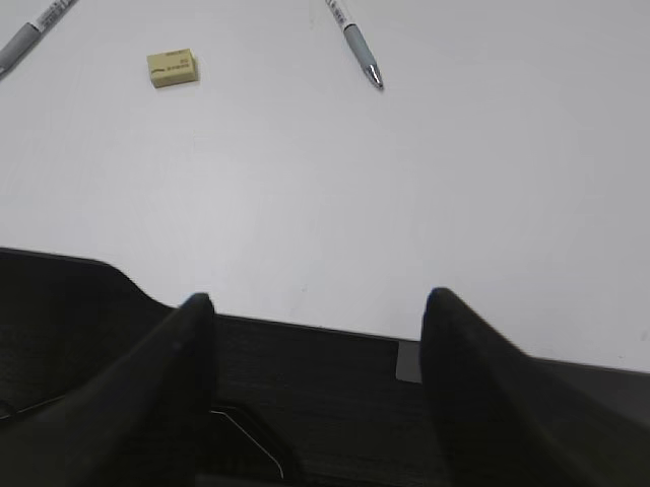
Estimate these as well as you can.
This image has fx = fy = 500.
How far off is the pen at (355, 42) from the fingertips in each gripper direction in metres? Reply in plain English. Answer: To bring the fingertips to the pen at (355, 42), the gripper must move 0.031 m to the right, 0.043 m up and 0.296 m forward.
